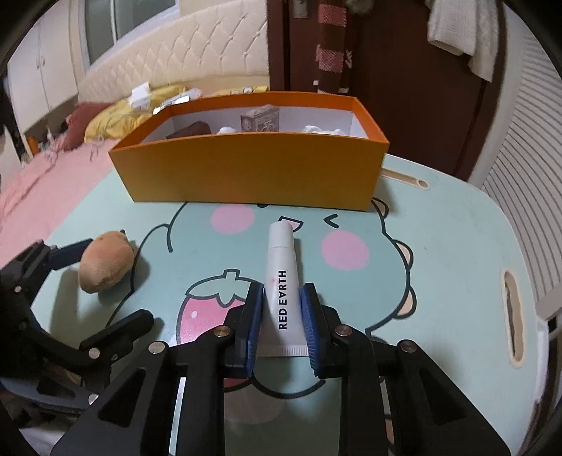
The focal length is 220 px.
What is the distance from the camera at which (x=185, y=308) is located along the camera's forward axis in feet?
0.41

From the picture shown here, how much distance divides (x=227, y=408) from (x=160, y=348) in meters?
0.06

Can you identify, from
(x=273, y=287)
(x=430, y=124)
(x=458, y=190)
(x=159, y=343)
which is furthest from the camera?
(x=430, y=124)

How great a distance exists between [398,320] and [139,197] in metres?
0.25

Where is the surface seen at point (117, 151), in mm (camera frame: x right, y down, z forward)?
(-147, -76, 144)

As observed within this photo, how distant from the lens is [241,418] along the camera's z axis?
8.2 cm

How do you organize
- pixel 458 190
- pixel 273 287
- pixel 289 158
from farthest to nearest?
pixel 458 190, pixel 289 158, pixel 273 287

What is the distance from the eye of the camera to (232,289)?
134 millimetres

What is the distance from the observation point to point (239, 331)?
7.9 cm

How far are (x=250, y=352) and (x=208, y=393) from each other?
0.03 metres

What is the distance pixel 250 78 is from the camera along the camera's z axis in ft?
2.14

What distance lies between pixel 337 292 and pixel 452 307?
0.309ft

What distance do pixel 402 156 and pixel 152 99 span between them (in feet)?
3.28

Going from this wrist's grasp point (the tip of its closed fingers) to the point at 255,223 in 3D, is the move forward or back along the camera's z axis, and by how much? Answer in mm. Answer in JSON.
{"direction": "forward", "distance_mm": 42}

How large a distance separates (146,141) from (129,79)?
1.21m

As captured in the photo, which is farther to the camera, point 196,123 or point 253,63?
point 253,63

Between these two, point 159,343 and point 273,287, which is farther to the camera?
point 273,287

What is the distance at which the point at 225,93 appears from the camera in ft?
2.19

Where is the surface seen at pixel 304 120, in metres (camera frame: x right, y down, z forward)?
(0.029, -0.137, 0.232)

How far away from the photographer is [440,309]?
116 millimetres

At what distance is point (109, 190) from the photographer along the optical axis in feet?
0.71

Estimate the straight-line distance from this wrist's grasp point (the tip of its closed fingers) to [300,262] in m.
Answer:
0.03

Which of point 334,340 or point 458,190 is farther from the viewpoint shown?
point 458,190

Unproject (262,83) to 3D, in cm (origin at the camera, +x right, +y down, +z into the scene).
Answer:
(-6.5, -56.5, 65.9)

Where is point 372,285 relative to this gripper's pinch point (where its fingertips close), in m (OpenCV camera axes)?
(0.061, -0.003, 0.004)

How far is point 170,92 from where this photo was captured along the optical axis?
26.91 inches

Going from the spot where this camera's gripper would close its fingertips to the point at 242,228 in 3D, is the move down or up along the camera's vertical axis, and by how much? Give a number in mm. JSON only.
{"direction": "up", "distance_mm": 42}
